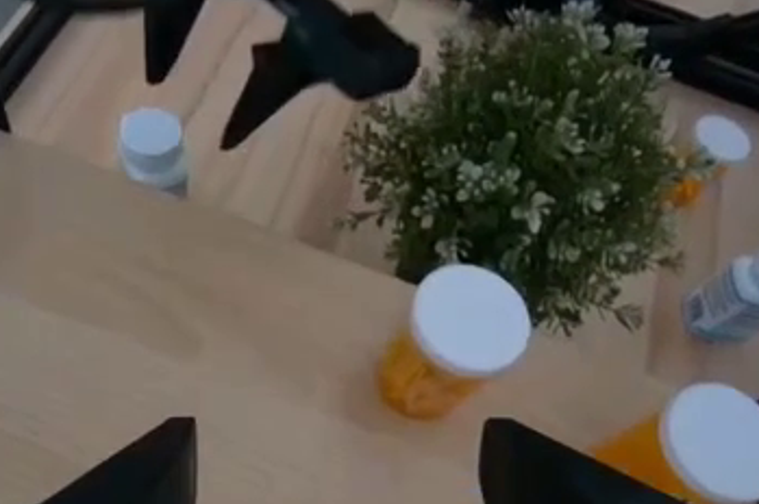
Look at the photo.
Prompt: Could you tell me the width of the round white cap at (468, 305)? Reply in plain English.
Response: That'd be about 0.044 meters.

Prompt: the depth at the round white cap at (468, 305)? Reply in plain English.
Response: It's 0.266 meters away.

